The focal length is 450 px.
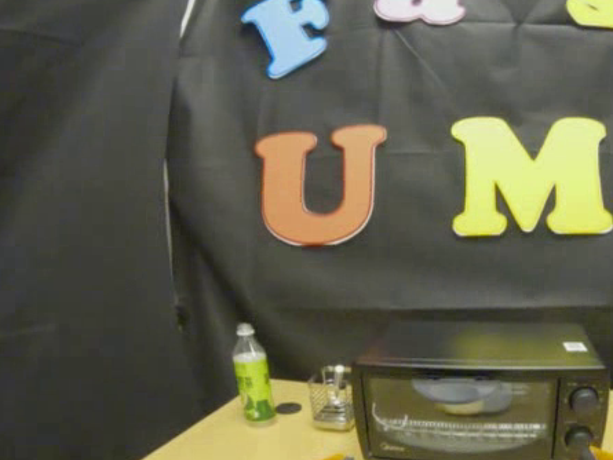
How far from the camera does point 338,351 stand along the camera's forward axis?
97.2 centimetres

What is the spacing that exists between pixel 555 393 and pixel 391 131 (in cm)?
75.8

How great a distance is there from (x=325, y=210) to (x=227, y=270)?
0.969 feet

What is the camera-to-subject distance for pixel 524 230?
0.85m

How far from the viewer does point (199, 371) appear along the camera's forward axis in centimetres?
116.5

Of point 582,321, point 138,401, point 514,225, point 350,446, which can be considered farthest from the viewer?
point 138,401

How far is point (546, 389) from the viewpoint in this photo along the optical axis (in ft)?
1.46

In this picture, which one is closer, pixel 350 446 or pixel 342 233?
pixel 350 446

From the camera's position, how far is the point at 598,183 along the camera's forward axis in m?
0.80

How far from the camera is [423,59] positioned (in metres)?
1.01

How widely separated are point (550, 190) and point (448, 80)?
1.280ft

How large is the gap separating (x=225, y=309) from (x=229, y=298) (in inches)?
1.49

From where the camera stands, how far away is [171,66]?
46.35 inches

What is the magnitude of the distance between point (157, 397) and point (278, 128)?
31.89 inches

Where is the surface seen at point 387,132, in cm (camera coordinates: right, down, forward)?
(17.4, -25.9, 101.6)

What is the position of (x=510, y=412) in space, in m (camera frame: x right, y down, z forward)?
(0.239, 0.257, 0.467)

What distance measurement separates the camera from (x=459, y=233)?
2.965ft

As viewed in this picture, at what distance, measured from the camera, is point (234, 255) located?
3.605ft

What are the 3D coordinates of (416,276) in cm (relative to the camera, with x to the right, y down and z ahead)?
(23.0, 11.0, 91.9)

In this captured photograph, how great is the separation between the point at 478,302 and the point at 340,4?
98.1 centimetres

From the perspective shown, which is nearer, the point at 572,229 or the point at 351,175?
the point at 572,229

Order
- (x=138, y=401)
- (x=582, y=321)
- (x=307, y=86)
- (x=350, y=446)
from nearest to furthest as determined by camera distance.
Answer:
(x=350, y=446) → (x=582, y=321) → (x=138, y=401) → (x=307, y=86)
